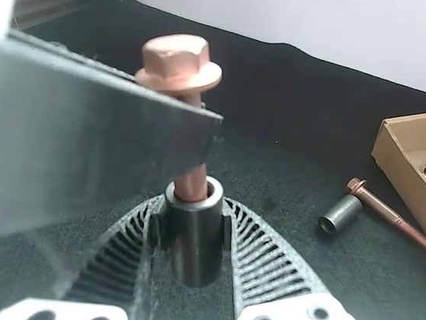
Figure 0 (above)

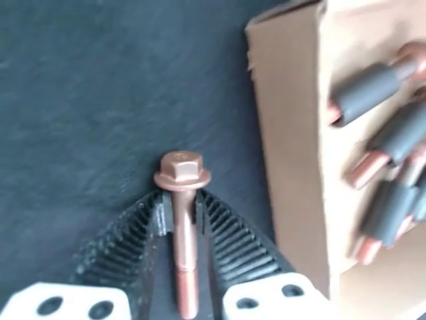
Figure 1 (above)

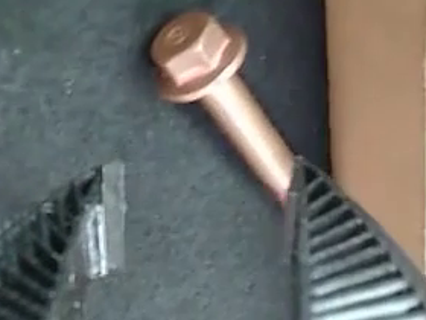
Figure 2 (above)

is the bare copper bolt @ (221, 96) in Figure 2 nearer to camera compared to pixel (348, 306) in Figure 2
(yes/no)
no
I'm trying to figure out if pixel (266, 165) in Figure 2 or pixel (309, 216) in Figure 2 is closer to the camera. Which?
Of pixel (266, 165) in Figure 2 and pixel (309, 216) in Figure 2, the lower depth value goes to pixel (309, 216) in Figure 2.
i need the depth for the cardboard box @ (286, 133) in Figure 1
The camera is separated from the cardboard box @ (286, 133) in Figure 1 by 13.4 cm.
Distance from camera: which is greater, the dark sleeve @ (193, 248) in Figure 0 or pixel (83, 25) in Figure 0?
Of the two, the dark sleeve @ (193, 248) in Figure 0 and pixel (83, 25) in Figure 0, the farther is pixel (83, 25) in Figure 0.
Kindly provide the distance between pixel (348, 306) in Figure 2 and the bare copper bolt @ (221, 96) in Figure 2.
The actual distance between pixel (348, 306) in Figure 2 and the bare copper bolt @ (221, 96) in Figure 2 is close to 7.0 cm.
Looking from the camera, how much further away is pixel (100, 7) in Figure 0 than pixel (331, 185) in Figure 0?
Relative to the camera, pixel (100, 7) in Figure 0 is deeper than pixel (331, 185) in Figure 0 by 32.4 cm.
